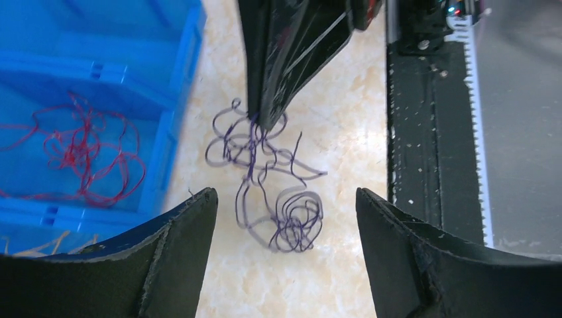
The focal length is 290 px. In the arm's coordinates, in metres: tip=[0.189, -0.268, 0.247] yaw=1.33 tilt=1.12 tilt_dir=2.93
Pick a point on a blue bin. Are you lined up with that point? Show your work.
Blue bin: at (108, 50)
Spot straight below the gripper: (296, 218)
Gap right in the picture: about -0.283 m
Gap up in the picture: about 0.249 m
Picture right, in the arm's axes = (cos(yaw), sin(yaw)) = (cos(1.33), sin(1.33)) = (0.238, 0.971)
Picture up, in the arm's axes = (-sin(yaw), cos(yaw)) = (-0.971, 0.238)
Move = gap right * picture right + gap up * picture up = -0.283 * (0.238, 0.971) + 0.249 * (-0.971, 0.238) = (-0.309, -0.216) m
Goal = tip + move = (0.189, -0.268) + (-0.309, -0.216) = (-0.120, -0.484) m
Distance to move = sqrt((-0.309)^2 + (-0.216)^2) = 0.377 m
Lined up (within 0.02 m)? 0.377 >= 0.02, so no
